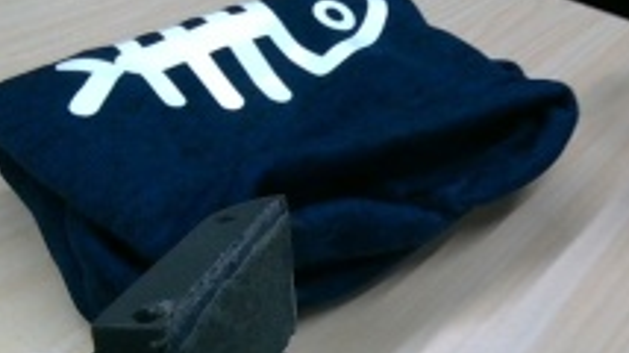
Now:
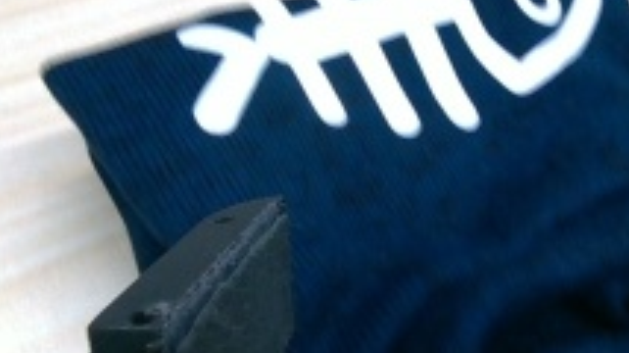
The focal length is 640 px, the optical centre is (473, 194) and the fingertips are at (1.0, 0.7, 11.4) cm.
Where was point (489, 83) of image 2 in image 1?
[297, 71]
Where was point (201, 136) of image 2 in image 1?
[73, 119]
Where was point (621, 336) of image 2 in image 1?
[393, 205]
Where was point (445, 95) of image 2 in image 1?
[263, 82]
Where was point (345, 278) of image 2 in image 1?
[184, 190]
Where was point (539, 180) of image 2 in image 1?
[333, 124]
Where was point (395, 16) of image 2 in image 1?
[221, 36]
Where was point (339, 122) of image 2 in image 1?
[180, 105]
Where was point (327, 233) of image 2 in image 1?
[172, 168]
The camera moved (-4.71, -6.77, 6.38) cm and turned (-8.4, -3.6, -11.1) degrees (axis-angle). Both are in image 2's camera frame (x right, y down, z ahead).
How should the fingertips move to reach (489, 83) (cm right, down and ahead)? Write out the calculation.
In image 1: (297, 71)
Lens distortion: small
With the camera's turn undone = (297, 71) rotated by (8.4, 3.6, 11.1) degrees = (370, -56)
Disparity in y = -56 - 83 = -139 px
Pixels from centre = -56 - 194 = -250 px
Depth = (focal length · move down - pixels from centre · move ahead) / disparity = (640 · (-6.77) - (-250) · 6.38) / (-139) = (-4332.8 - (-1595)) / (-139) = -2737.8 / (-139) = 19.7 cm
Right of the camera = (x - centre x) · depth / focal length = (489 - 473) · 19.7 / 640 = 0.5 cm
Down from the camera = (y - centre y) · depth / focal length = (83 - 194) · 19.7 / 640 = -3.4 cm
From the fingertips = (right, down, depth) - fingertips = (0.5, -3.4, 19.7) - (1.0, 0.7, 11.4) = (-0.5, -4.1, 8.3) cm
Between the fingers? no
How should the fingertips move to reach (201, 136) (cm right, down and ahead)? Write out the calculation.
In image 1: (73, 119)
Lens distortion: small
With the camera's turn undone = (73, 119) rotated by (8.4, 3.6, 11.1) degrees = (144, -46)
Disparity in y = -46 - 136 = -182 px
Pixels from centre = -46 - 194 = -240 px
Depth = (focal length · move down - pixels from centre · move ahead) / disparity = (640 · (-6.77) - (-240) · 6.38) / (-182) = (-4332.8 - (-1531.2)) / (-182) = -2801.6 / (-182) = 15.4 cm
Right of the camera = (x - centre x) · depth / focal length = (201 - 473) · 15.4 / 640 = -6.5 cm
Down from the camera = (y - centre y) · depth / focal length = (136 - 194) · 15.4 / 640 = -1.4 cm
From the fingertips = (right, down, depth) - fingertips = (-6.5, -1.4, 15.4) - (1.0, 0.7, 11.4) = (-7.5, -2.1, 4.0) cm
Between the fingers? no
